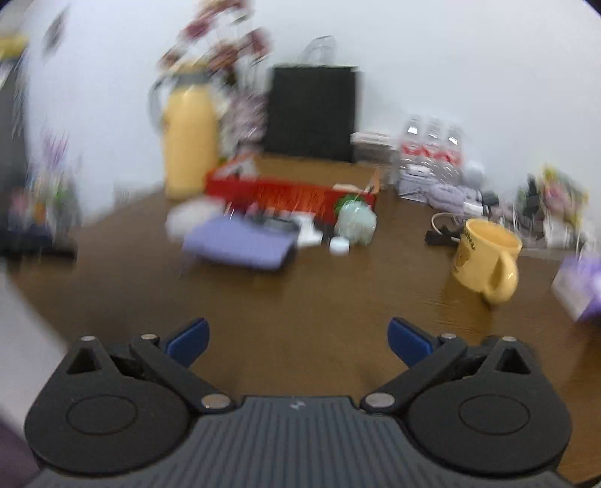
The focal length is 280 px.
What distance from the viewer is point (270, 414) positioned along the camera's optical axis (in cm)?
5.2

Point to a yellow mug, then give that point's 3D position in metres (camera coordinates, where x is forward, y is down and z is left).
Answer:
(484, 259), at (0.316, 0.010, -0.245)

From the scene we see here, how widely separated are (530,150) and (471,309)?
2.150ft

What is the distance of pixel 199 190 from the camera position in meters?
0.603

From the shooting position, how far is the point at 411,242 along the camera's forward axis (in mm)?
471

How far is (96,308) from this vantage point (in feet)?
0.908

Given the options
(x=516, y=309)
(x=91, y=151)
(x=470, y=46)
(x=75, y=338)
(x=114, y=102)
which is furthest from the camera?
(x=91, y=151)

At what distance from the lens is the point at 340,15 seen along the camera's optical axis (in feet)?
1.947

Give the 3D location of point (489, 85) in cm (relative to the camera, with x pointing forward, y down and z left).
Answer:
(55.3, -47.3, -53.3)

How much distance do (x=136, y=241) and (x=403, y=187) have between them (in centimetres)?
61.6

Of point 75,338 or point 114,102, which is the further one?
point 114,102

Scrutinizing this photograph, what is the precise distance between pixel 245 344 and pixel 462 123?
0.784 m

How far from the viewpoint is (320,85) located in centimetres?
63.4

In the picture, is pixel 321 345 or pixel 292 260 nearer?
pixel 321 345

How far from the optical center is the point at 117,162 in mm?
1128

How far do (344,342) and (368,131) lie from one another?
0.673 metres

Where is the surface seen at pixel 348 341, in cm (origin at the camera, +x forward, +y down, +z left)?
(27.1, 9.0, -4.8)

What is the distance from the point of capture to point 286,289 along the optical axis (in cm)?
34.2
